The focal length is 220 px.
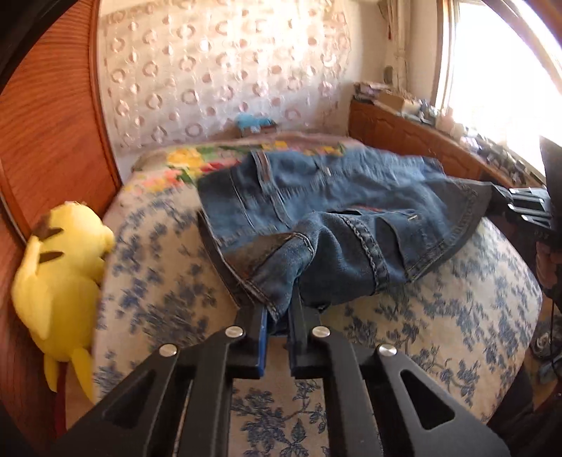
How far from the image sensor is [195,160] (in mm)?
1016

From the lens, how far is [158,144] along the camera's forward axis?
63.95 inches

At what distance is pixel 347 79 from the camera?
1.671 meters

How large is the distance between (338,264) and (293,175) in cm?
15.5

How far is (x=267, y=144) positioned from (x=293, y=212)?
1.074m

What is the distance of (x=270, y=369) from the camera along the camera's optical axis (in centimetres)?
14.4

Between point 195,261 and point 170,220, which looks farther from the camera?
point 170,220

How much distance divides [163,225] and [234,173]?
0.400 feet

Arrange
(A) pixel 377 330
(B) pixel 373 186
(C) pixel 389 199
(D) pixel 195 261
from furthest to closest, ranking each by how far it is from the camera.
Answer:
(B) pixel 373 186
(C) pixel 389 199
(D) pixel 195 261
(A) pixel 377 330

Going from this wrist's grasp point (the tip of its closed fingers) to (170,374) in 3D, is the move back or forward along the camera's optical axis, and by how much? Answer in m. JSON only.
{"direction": "back", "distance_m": 0.078}

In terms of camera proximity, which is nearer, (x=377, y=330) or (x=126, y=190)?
(x=377, y=330)

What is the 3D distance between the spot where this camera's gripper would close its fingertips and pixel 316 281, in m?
0.029

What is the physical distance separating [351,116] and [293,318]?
7.840 feet

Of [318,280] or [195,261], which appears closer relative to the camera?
[318,280]

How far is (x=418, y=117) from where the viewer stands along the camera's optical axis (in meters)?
1.331

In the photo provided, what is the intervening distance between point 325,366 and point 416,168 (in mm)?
458

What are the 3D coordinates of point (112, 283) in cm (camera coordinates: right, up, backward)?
(-18.8, -5.6, -18.7)

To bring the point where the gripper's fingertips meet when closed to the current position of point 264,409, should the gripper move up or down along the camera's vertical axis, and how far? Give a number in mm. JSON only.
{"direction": "down", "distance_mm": 93}

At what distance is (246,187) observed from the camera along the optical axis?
23.7 centimetres

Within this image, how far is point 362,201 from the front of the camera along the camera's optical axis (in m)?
0.270

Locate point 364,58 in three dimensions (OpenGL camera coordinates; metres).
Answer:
(0.876, 1.800, -1.546)

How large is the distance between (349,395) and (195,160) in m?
1.159

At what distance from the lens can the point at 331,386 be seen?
0.050 meters

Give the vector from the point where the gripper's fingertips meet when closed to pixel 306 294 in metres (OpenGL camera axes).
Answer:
(0.019, -0.008, -0.016)

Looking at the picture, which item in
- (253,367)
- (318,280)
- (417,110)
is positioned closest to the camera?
(253,367)

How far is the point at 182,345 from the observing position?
0.152m

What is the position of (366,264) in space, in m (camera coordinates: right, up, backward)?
(0.063, -0.022, -0.147)
